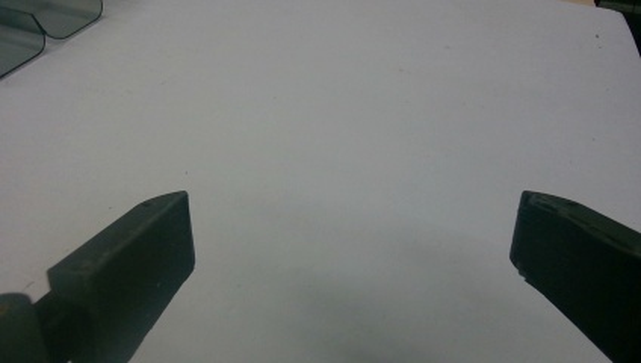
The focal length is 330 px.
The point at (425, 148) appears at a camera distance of 20 centimetres.
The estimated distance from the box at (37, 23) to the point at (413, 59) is 31 centimetres.
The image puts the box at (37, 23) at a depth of 27 centimetres.
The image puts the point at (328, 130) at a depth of 21 centimetres.
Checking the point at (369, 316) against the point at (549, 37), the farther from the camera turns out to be the point at (549, 37).
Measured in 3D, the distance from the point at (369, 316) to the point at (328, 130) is 12 centimetres.
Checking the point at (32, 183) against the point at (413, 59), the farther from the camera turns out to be the point at (413, 59).
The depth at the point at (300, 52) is 27 centimetres.
